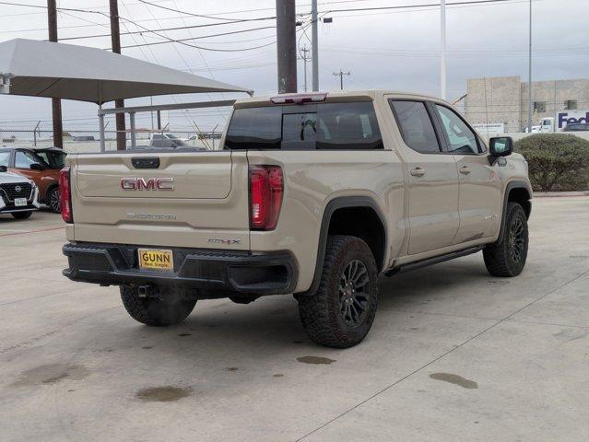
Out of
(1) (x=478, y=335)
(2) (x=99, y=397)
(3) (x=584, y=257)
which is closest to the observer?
(2) (x=99, y=397)

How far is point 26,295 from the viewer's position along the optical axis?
7.84 meters

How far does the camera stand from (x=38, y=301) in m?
7.48

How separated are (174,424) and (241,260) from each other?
1.11 metres

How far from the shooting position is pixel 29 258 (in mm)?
10664

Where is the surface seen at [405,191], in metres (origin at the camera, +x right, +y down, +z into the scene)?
(0.91, -0.25, 5.92)

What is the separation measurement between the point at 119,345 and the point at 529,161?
17117 millimetres

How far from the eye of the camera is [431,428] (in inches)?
152

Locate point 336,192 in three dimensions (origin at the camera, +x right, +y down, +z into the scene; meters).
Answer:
(0.30, -0.20, 5.14)

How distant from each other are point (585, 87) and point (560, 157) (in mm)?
57525

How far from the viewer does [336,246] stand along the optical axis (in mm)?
5199

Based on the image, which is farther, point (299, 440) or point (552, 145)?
point (552, 145)

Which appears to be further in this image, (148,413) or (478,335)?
(478,335)

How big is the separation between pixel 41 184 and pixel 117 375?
14.3 metres

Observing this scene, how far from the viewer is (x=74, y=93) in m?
21.9

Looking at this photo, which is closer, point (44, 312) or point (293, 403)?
point (293, 403)

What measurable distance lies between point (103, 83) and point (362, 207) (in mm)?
17214

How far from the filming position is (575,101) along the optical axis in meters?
72.4

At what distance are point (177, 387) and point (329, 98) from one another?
9.36ft

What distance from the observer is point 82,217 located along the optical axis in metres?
5.38

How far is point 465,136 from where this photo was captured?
284 inches

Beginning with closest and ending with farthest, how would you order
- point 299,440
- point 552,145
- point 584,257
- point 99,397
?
point 299,440 → point 99,397 → point 584,257 → point 552,145

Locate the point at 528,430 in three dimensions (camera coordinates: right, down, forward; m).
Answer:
(1.24, 1.11, 3.81)
